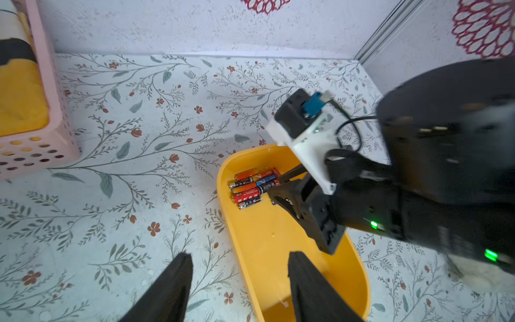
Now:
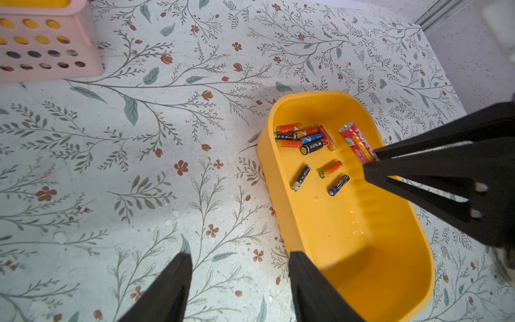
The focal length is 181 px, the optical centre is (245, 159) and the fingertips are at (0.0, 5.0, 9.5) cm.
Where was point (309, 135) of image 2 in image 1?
[263, 177]
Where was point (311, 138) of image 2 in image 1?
[265, 180]
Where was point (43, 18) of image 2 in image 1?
[27, 137]
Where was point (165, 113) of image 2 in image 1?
[137, 181]
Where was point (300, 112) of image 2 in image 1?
[253, 162]
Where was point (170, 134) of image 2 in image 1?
[143, 200]
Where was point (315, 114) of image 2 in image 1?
[267, 160]
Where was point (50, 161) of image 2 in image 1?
[34, 245]
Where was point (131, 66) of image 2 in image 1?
[105, 145]
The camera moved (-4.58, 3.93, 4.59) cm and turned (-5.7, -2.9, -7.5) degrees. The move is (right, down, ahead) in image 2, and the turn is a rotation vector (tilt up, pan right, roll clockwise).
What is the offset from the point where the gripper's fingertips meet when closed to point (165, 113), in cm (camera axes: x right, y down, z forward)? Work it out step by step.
Same point in image 1: (137, 181)
Lens distortion: small, but non-square pixels can throw off triangulation
Depth by eye ≈ 23.2 cm
Right of the camera ≈ -10.2 cm
Down from the camera ≈ -5.5 cm
Offset = (right, down, depth) - fingertips = (-10.2, -5.5, 23.2) - (0.0, 5.0, 9.5) = (-10.2, -10.5, 13.7) cm
If I closed now, would that point be between the fingertips? no
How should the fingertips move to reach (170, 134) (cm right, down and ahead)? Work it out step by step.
Same point in image 1: (143, 200)
Lens distortion: small, but non-square pixels can throw off triangulation
Depth by eye ≈ 22.8 cm
Right of the camera ≈ -9.4 cm
Down from the camera ≈ -2.9 cm
Offset = (right, down, depth) - fingertips = (-9.4, -2.9, 22.8) - (0.0, 5.0, 9.5) = (-9.4, -7.9, 13.3) cm
If I closed now, would that point be between the fingertips? no
